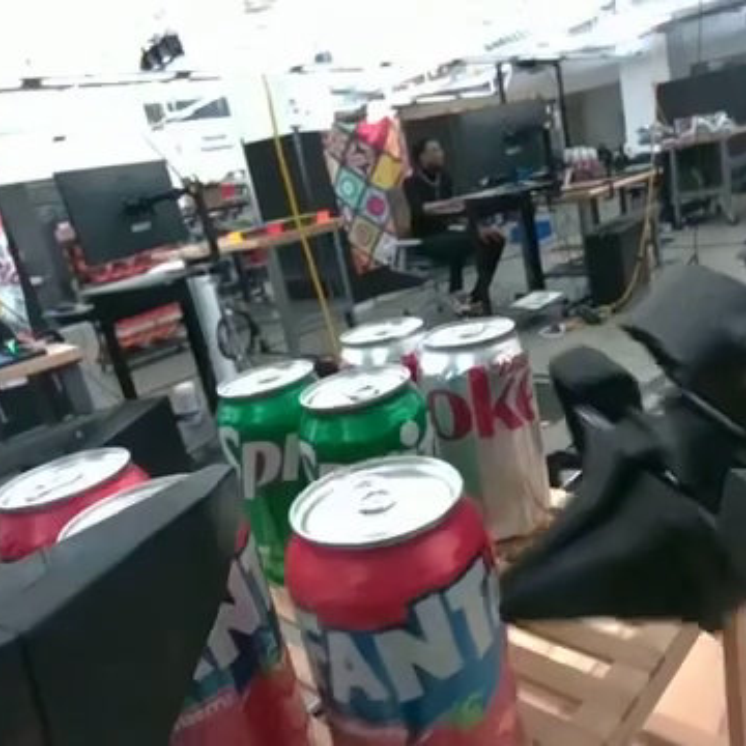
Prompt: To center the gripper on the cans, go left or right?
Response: Left

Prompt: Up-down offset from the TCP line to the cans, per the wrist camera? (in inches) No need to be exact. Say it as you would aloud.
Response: Two inches down

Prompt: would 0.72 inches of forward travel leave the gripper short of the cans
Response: Yes

